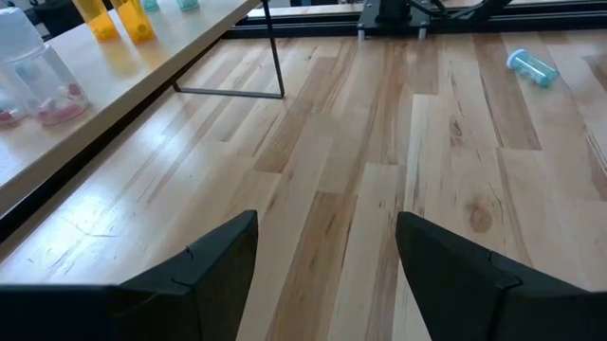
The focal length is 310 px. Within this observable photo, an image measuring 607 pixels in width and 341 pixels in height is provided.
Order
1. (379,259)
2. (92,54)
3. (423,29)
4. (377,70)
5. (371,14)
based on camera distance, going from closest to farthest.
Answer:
(379,259)
(92,54)
(377,70)
(423,29)
(371,14)

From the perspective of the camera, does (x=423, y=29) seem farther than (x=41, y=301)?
Yes

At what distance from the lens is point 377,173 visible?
0.33 m

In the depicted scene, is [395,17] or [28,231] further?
[395,17]

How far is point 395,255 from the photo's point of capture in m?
0.26

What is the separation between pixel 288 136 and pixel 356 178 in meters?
0.11

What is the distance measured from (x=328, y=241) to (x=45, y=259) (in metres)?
0.28

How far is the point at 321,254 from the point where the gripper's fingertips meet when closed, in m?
0.17

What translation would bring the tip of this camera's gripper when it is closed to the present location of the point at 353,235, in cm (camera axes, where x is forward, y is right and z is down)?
(16.8, 3.3, 3.7)

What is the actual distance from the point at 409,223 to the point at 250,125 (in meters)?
0.35

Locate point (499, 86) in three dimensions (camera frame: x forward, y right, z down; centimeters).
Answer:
(40.8, 26.0, -11.6)

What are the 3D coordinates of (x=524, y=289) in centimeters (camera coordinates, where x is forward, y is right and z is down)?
(5.8, 4.2, 2.2)

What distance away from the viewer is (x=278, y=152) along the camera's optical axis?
1.228 feet

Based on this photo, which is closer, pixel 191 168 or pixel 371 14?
pixel 191 168

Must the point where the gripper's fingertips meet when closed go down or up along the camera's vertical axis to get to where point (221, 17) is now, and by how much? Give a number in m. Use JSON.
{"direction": "up", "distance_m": 0.178}

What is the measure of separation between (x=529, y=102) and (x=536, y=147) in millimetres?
87

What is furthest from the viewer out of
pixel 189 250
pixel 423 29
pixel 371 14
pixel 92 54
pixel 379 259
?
pixel 371 14

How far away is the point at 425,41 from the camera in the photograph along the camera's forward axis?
534 mm

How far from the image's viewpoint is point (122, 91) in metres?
0.22

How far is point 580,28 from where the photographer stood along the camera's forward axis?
488mm

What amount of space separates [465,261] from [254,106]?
0.42 m

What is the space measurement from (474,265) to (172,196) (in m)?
0.34

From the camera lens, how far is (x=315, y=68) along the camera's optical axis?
1.694 feet

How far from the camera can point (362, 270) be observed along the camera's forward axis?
253 millimetres

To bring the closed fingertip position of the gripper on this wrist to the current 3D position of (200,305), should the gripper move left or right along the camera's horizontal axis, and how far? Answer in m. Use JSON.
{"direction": "left", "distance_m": 0.030}

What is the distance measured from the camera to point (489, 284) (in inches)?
2.48

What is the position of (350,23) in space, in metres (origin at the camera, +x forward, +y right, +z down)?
(0.595, 0.087, -0.292)
